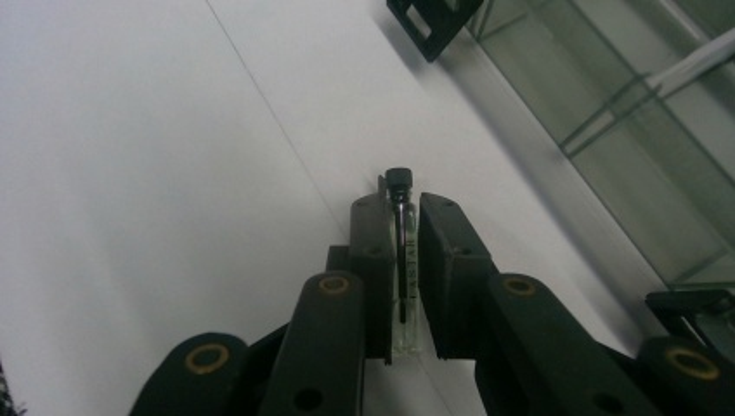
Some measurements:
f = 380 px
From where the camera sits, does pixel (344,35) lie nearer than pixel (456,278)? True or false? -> False.
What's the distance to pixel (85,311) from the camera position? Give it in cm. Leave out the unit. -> 11.4
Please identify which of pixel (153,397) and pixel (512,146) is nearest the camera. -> pixel (153,397)
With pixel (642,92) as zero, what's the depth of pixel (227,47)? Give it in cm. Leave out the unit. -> 5.6
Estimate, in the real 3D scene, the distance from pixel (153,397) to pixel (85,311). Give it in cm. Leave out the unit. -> 8.7
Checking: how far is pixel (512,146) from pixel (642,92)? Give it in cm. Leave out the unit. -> 4.4
